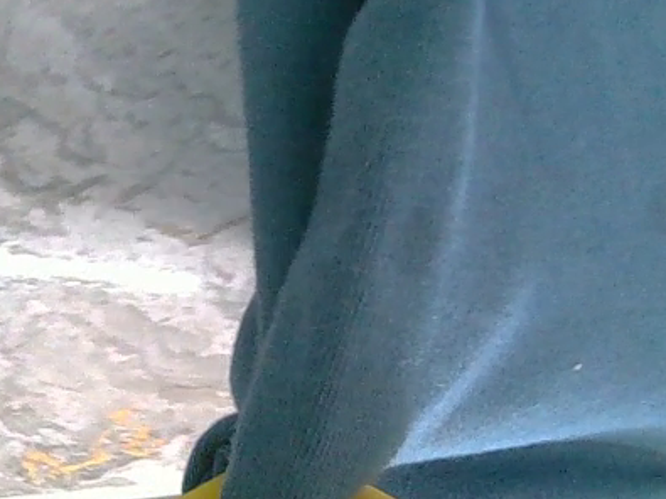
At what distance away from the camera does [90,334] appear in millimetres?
145

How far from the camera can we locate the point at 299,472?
75 millimetres

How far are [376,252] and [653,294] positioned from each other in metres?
0.133

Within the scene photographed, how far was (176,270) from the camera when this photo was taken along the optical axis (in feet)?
0.501

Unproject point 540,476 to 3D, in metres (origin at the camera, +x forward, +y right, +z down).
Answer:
(0.162, 0.049, 0.054)

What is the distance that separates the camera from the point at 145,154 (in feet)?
0.444

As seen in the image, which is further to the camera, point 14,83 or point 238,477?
point 14,83

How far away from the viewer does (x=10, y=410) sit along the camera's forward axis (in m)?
0.141

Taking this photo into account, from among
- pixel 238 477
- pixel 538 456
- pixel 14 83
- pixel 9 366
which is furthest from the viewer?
pixel 538 456

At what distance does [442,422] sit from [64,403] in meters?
0.086

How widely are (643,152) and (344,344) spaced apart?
148mm

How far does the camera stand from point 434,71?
0.090 metres

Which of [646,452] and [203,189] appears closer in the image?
[203,189]

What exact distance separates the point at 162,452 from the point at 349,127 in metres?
0.123

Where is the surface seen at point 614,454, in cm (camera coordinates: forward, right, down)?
(17.9, 7.3, 5.4)

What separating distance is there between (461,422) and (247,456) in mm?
75

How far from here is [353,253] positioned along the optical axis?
82 millimetres

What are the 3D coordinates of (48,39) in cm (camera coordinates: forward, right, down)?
(11.4, -5.1, -3.8)

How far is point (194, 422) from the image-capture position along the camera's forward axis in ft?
0.582

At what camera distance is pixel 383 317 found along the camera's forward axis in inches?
3.26

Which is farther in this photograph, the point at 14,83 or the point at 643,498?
the point at 643,498

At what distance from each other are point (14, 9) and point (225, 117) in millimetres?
48

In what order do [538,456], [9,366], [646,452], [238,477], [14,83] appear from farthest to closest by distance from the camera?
[646,452] → [538,456] → [9,366] → [14,83] → [238,477]
